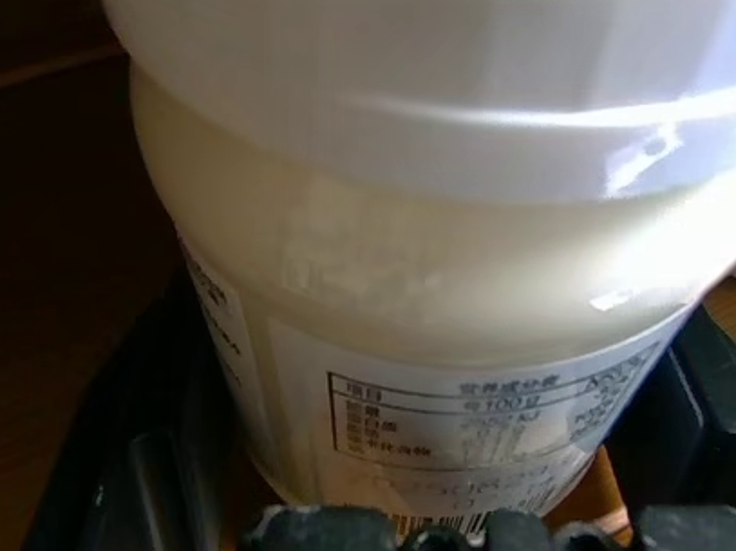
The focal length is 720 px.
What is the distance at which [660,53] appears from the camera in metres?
0.04

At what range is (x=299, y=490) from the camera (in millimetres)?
89

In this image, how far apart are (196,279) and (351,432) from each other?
2.1 centimetres

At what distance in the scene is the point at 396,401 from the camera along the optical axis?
2.53 inches

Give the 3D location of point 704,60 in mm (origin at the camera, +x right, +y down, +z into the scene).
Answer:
(22, -14, 45)

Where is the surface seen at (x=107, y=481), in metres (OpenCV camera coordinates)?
(-0.025, 0.019, 0.068)

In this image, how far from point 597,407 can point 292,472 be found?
36 mm

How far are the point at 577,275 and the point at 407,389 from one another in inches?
0.71

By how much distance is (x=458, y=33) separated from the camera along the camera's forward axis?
4.3 cm

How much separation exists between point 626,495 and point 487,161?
58 millimetres

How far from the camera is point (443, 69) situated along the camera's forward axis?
0.04 metres

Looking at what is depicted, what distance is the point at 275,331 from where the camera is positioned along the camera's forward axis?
6.2cm

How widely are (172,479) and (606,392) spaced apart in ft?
0.15

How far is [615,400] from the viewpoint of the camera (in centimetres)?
7.2

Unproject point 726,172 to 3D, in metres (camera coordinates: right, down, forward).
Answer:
(0.028, -0.008, 0.054)

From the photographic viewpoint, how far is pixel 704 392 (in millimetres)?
74

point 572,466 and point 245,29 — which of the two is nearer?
point 245,29

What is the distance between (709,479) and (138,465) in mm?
59

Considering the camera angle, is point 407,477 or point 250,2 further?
point 407,477

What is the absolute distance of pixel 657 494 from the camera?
81mm
